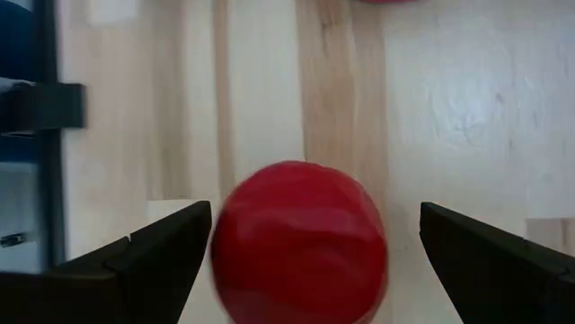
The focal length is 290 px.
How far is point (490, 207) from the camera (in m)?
0.12
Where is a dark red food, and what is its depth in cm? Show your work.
Pixel: (300, 244)
Opposite edges: (212, 243), (385, 243)
Size in pixels = 385 - 212 = 173 px
True size ~ 5.3 cm
Distance from the camera = focal length * true size / size in pixels = 290 * 5.3 / 173 = 8.9 cm
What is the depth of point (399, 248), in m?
0.13
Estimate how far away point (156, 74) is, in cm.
15.7
